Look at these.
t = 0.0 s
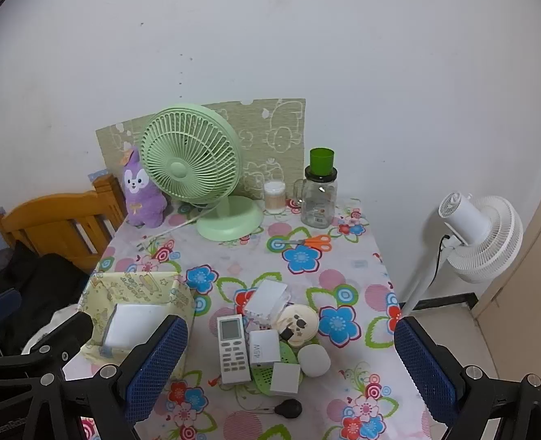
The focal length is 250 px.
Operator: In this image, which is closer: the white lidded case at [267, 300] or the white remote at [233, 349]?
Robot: The white remote
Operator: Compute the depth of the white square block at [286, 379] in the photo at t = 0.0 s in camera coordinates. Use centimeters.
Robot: 29.9 centimetres
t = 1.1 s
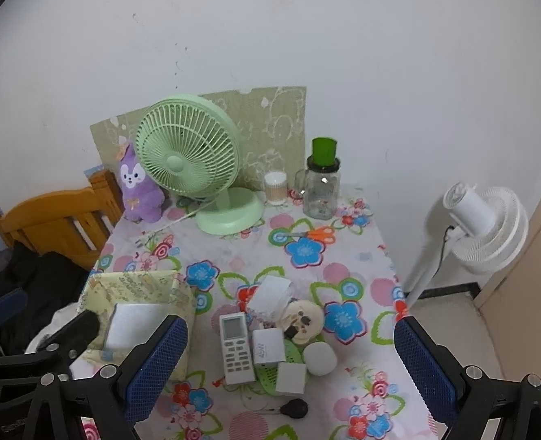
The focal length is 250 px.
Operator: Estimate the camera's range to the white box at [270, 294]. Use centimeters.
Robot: 40.9 centimetres
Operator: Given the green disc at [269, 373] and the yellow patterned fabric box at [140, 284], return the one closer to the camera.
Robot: The green disc
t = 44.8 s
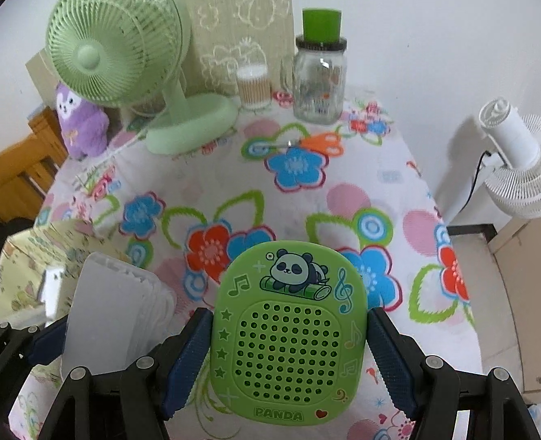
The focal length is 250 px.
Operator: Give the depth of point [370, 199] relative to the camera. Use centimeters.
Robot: 28.8 centimetres
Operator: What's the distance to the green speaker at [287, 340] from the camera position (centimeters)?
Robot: 10.3 centimetres
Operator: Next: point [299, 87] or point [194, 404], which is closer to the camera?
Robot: Point [194, 404]
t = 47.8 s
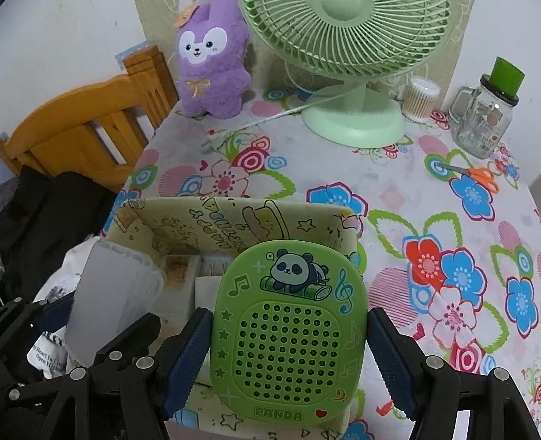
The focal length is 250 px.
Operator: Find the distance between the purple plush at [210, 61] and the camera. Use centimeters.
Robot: 33.2 centimetres
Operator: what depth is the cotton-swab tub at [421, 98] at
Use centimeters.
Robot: 33.3 centimetres
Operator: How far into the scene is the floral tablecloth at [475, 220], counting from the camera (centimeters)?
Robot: 25.7 centimetres
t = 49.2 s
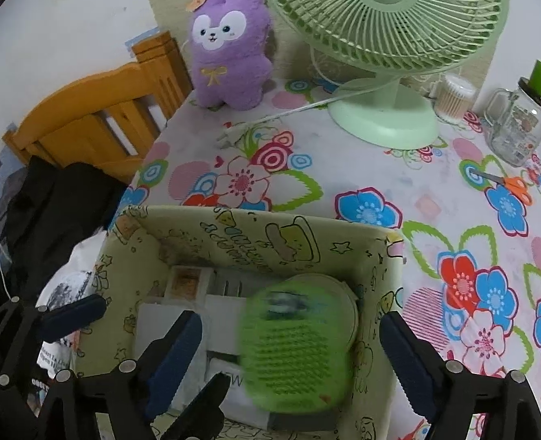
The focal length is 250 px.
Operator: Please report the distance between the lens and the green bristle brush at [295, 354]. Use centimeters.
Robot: 14.3 centimetres
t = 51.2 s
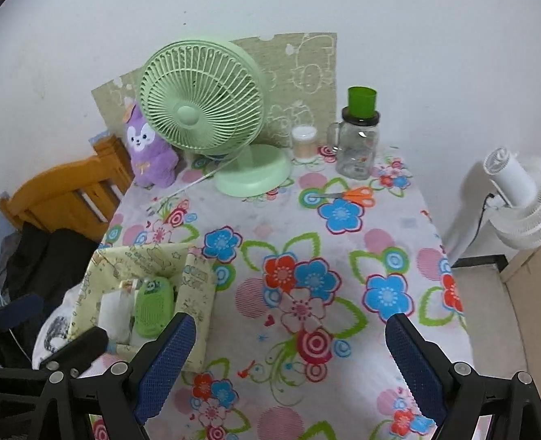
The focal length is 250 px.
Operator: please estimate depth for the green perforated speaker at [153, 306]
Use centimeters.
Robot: 31.7 centimetres
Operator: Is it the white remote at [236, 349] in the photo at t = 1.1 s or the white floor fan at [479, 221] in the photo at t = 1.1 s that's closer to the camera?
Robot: The white remote
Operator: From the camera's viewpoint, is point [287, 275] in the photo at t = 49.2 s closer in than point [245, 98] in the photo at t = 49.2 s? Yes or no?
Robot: Yes
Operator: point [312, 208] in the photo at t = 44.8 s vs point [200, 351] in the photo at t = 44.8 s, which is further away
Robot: Point [312, 208] in the photo at t = 44.8 s
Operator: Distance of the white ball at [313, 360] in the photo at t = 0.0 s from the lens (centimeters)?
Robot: 33.6 centimetres
